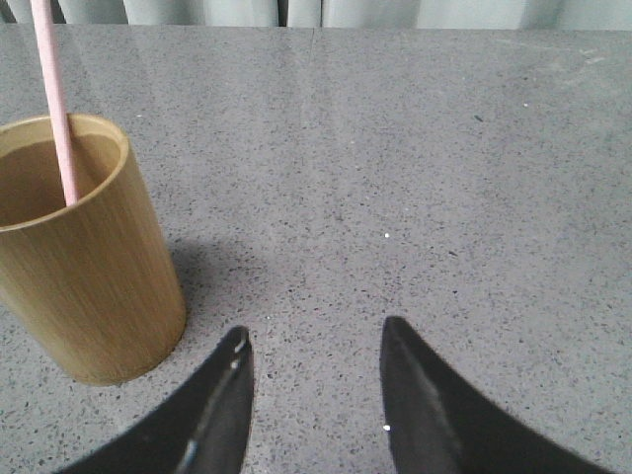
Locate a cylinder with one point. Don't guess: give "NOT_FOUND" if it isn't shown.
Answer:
[89, 287]
